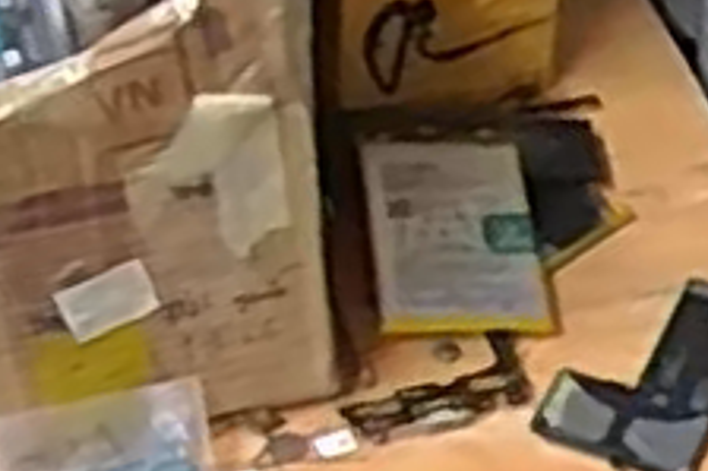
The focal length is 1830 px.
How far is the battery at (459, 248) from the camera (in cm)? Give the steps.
Edge pixels: (361, 147), (555, 332)
Physical span ≈ 10.4 cm
Span in the image = sqrt((555 - 361)^2 + (332 - 147)^2) = 268 px
Depth = focal length * physical span / span in the image = 1830 * 10.4 / 268 = 71.0 cm
